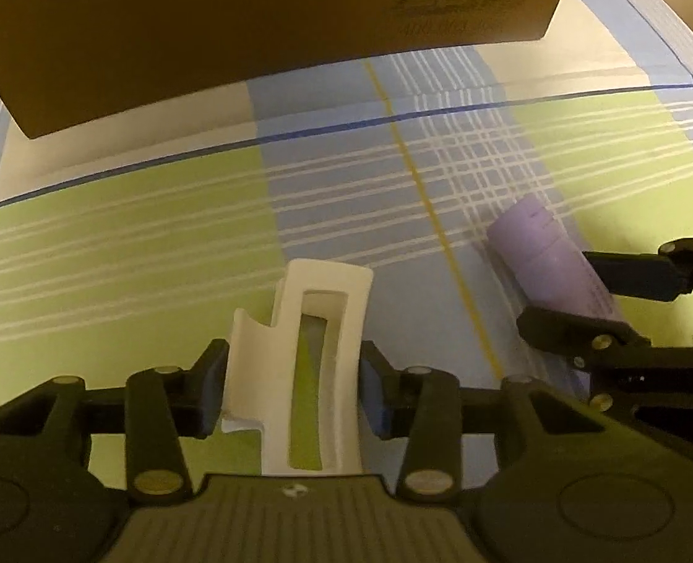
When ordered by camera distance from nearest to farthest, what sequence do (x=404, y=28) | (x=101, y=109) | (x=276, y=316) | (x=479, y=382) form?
(x=276, y=316) → (x=479, y=382) → (x=101, y=109) → (x=404, y=28)

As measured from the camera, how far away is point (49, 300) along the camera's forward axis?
0.170 m

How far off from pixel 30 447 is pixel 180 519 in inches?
1.18

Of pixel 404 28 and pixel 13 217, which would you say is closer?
pixel 13 217

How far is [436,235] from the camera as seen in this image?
0.660 ft

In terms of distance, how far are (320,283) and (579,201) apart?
152 millimetres

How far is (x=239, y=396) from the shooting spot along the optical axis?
129 millimetres

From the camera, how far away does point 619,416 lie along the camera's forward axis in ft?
0.355

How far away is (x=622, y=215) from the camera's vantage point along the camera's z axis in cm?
21.7

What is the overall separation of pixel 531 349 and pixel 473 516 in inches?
5.48

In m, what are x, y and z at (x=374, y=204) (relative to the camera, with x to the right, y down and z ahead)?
(0.013, -0.034, 0.204)

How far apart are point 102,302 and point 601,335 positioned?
0.192m

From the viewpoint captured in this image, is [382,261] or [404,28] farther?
[404,28]

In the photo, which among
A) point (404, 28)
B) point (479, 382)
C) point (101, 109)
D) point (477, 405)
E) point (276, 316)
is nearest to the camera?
point (477, 405)

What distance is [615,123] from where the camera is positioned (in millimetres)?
245

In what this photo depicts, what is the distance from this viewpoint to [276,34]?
205mm

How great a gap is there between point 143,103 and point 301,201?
0.104 meters

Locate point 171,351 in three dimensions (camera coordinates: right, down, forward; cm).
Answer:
(-6.7, 2.8, 16.9)

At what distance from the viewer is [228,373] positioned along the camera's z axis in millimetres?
128

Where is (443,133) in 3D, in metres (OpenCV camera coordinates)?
(0.051, -0.075, 0.225)

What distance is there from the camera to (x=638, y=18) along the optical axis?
309 millimetres

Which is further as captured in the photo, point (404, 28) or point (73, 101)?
point (404, 28)
